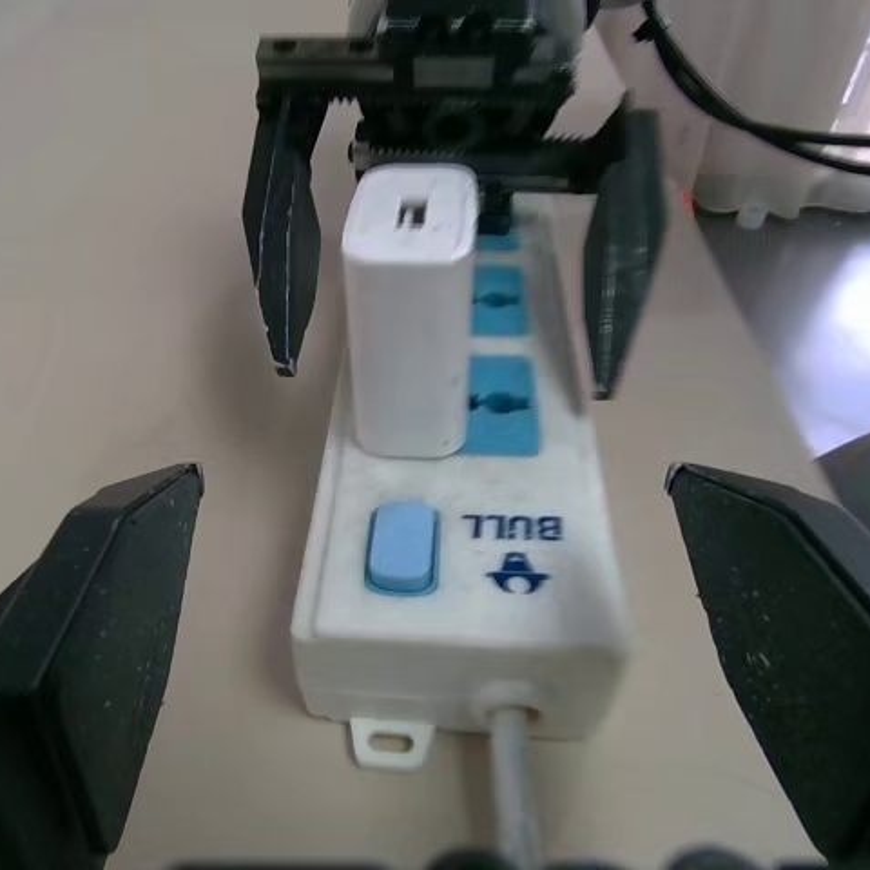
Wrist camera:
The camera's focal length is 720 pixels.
To fit around the blue switch, the fingers should spread 12 millimetres.
The real-world distance between the white charger and the blue switch is approximately 38 millimetres.
The z-distance from the camera to the white charger is 119 millimetres.
